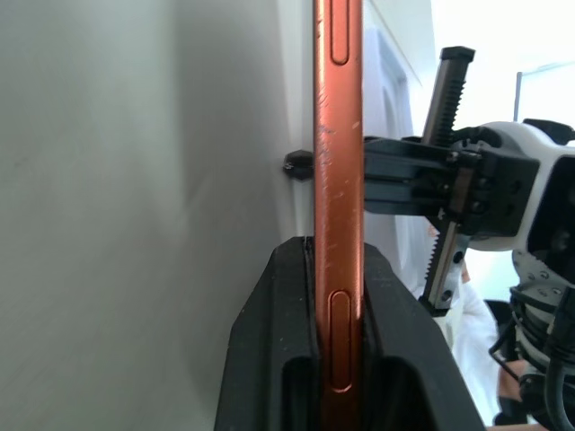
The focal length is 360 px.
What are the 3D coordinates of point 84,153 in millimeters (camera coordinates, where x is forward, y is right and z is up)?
(74, -43, 13)

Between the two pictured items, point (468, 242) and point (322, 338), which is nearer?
point (322, 338)

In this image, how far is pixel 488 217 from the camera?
0.14 meters

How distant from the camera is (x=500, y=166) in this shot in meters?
0.13

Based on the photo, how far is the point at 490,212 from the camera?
0.454 feet

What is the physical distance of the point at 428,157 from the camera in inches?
5.62

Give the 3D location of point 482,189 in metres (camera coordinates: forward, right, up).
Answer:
(0.135, 0.075, 0.010)

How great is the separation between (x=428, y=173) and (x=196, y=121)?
95 mm

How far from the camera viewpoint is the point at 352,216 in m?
0.06

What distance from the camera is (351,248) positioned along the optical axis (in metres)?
0.06

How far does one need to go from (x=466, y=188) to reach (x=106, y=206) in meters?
0.13

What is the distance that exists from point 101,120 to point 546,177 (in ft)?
0.49

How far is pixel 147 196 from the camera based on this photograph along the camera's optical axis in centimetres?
8.5

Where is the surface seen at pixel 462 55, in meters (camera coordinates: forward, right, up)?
(0.153, 0.076, 0.070)

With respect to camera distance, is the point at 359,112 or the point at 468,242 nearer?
the point at 359,112

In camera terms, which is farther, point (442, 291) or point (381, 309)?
point (442, 291)

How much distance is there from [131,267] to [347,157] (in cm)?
5.3

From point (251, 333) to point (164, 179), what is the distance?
4.8cm

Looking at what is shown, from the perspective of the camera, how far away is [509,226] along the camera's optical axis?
0.14 metres

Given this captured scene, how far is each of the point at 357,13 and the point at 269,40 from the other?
0.09 metres

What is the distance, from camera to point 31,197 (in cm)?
6.5
